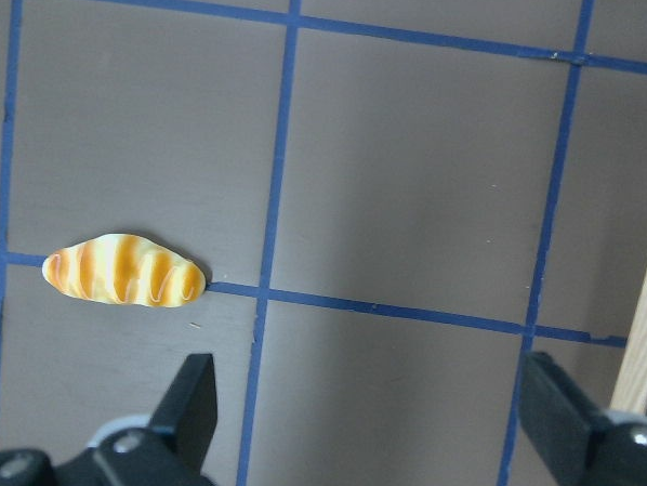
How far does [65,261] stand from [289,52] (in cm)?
25.7

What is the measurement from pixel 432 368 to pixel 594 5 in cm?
33.7

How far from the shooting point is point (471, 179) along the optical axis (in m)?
0.43

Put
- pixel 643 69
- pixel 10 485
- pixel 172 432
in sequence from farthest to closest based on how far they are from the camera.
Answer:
pixel 643 69, pixel 172 432, pixel 10 485

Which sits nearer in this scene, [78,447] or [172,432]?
[172,432]

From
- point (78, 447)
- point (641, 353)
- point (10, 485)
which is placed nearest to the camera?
point (10, 485)

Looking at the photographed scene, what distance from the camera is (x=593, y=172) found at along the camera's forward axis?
0.43 m

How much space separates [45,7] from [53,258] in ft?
0.70

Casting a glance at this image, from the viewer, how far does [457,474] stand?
0.46 metres

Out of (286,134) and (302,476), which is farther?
(302,476)

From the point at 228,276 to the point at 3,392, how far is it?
0.24 metres

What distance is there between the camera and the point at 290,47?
429mm

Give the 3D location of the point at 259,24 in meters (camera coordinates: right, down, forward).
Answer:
(-0.054, -0.185, 0.428)

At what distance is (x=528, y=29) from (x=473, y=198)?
0.15 meters

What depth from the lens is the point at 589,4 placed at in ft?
1.36

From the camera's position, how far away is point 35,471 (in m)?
0.09

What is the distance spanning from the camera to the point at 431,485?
46.5 cm

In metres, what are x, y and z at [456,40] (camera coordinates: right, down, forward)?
(0.111, -0.170, 0.423)

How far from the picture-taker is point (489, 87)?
0.42 meters

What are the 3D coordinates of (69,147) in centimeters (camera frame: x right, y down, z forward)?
(-22.2, -8.3, 44.5)

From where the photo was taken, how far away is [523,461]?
45.9 centimetres

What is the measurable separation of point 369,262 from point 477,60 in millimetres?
194

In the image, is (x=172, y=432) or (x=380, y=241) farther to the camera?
(x=380, y=241)
